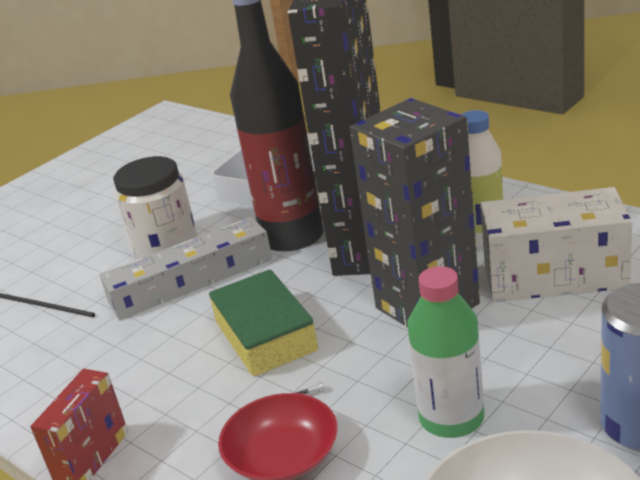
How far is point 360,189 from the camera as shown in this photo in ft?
2.860

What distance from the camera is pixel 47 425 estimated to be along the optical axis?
0.756 meters

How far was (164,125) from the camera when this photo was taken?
1437 millimetres

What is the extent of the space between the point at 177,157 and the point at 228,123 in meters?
0.117

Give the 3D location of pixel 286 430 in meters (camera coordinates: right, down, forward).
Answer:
(-0.029, 0.166, 0.807)

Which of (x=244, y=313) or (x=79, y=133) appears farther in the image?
(x=79, y=133)

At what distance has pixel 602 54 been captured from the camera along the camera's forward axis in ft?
11.506

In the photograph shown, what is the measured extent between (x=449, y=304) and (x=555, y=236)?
0.688ft

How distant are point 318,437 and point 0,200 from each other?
2.330 feet

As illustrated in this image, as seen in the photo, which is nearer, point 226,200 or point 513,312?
point 513,312

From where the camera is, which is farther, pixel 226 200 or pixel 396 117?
pixel 226 200

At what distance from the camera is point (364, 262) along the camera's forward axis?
0.994 m

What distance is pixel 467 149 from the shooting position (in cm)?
83.6

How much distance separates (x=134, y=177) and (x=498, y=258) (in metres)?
0.420

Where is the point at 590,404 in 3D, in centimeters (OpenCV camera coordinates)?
(23.0, 14.0, 78.5)

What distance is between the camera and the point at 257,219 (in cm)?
106.9

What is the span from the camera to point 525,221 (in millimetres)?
900
